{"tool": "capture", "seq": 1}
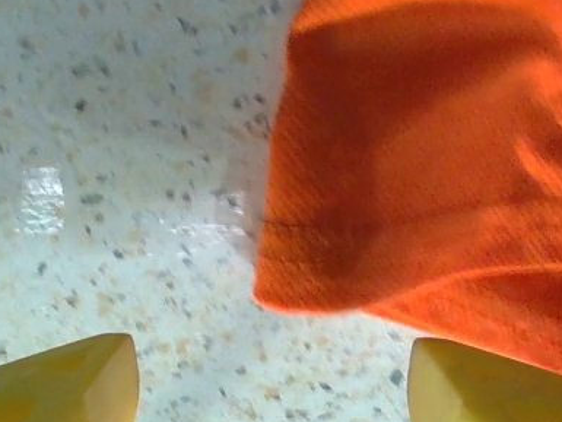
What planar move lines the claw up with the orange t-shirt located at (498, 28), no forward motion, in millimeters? right by 44 millimetres and up by 45 millimetres
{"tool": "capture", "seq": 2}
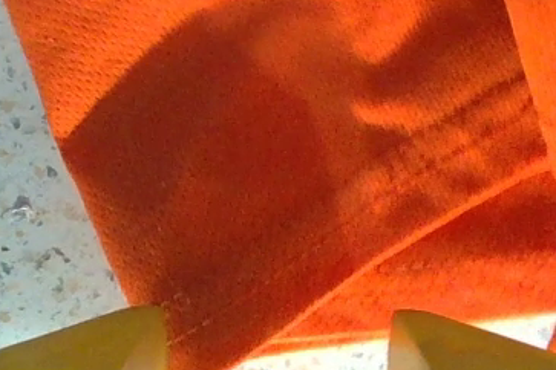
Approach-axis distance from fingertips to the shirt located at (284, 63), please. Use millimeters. 40 millimetres
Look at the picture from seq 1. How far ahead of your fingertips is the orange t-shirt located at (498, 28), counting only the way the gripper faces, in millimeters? 44 millimetres
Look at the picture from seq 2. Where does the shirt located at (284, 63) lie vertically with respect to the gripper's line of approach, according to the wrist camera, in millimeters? up by 31 millimetres
